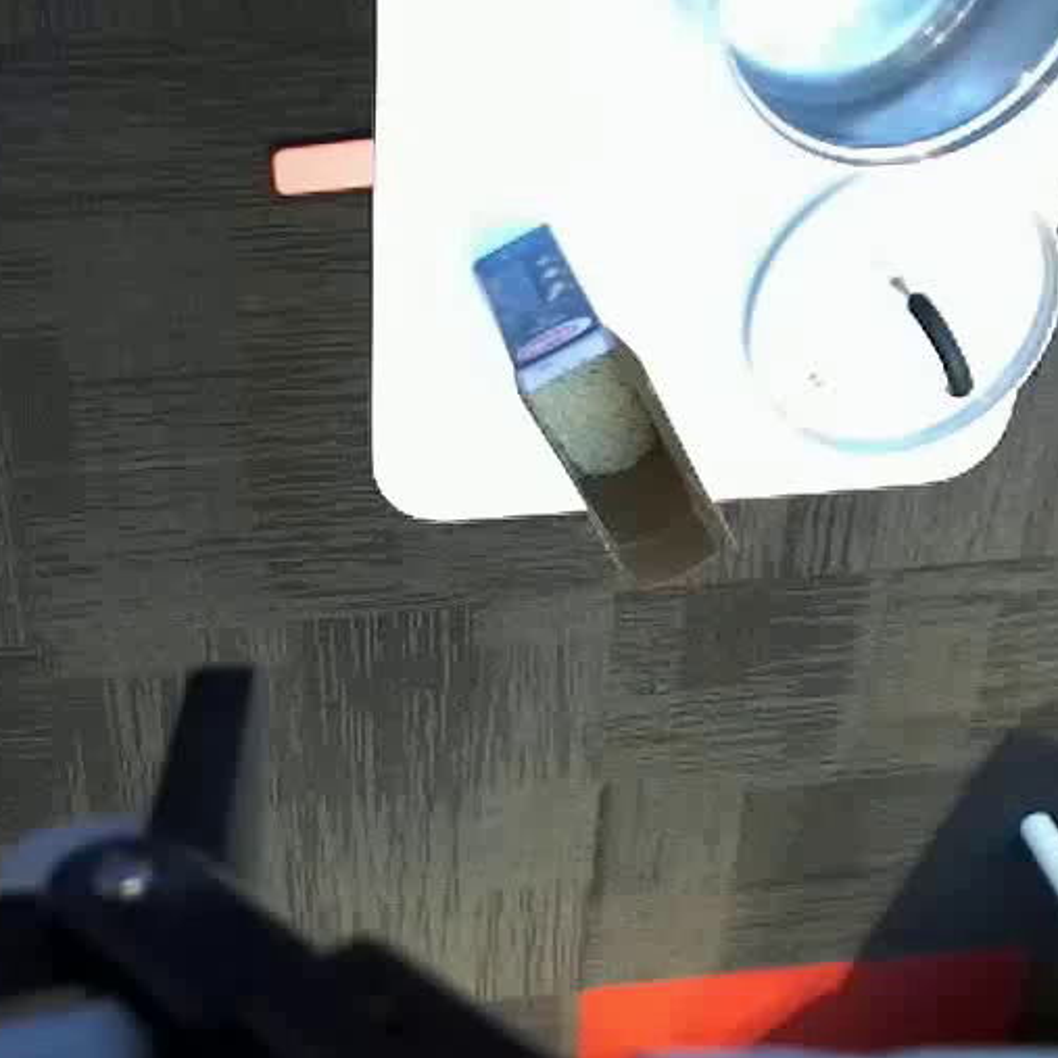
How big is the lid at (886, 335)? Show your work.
Physical size ≈ 14.9 cm
Edge pixels: (827, 442), (973, 182)
Size in the image = √((973 - 827)² + (442 - 182)²) = 298 px
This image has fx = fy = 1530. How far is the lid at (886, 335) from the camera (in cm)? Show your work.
Depth = focal length × physical size / size in the image = 1530 × 14.9 / 298 = 76.5 cm
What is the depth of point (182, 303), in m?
1.411
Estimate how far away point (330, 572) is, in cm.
157.7
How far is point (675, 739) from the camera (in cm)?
174.5
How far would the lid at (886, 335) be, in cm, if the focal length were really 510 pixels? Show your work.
Depth = focal length × physical size / size in the image = 510 × 14.9 / 298 = 25.5 cm
